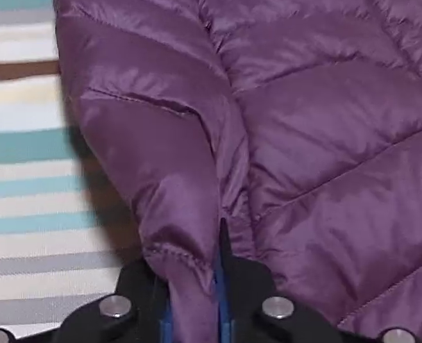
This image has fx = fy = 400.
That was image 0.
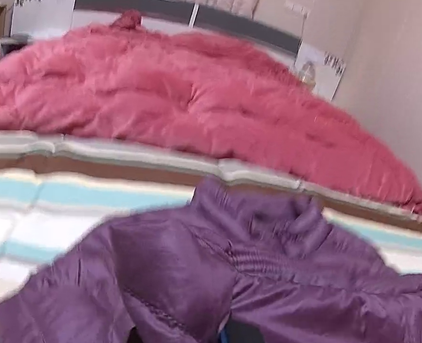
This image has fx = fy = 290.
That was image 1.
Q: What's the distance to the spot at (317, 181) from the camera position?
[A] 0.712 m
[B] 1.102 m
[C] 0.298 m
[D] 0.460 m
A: A
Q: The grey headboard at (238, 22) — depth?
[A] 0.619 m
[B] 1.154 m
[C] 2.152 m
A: C
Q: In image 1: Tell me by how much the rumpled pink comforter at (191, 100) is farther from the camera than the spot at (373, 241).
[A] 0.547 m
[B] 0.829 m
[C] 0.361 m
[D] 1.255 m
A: C
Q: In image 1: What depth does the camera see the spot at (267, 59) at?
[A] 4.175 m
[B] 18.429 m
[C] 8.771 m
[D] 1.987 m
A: D
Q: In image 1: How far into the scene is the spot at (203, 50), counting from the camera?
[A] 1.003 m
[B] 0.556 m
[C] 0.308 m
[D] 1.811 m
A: D
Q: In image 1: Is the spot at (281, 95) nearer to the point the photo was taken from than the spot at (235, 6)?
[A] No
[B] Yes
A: B
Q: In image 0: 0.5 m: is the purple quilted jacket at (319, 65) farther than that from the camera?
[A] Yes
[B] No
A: B
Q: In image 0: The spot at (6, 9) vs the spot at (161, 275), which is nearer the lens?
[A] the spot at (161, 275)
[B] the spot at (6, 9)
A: A
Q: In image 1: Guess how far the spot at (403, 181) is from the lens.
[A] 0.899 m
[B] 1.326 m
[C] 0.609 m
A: A
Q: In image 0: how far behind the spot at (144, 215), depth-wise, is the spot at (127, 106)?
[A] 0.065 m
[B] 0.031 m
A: B
